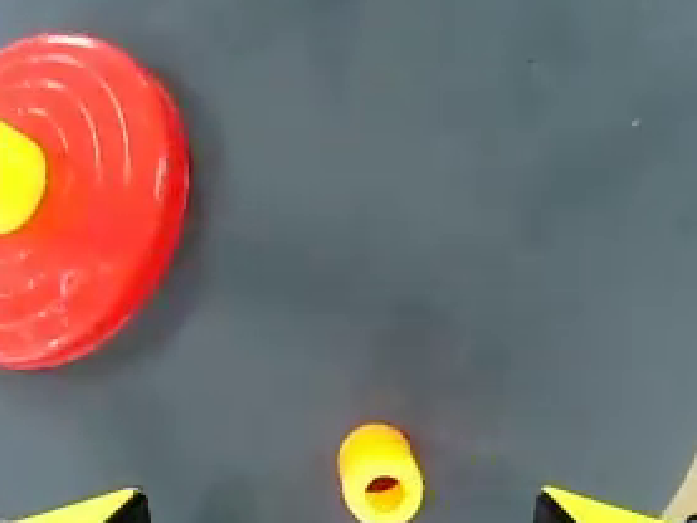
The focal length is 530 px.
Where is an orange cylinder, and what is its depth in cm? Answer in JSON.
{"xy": [381, 481], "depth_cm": 19.9}
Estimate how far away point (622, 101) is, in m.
0.246
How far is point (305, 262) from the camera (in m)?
0.237
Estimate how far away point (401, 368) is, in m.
0.236
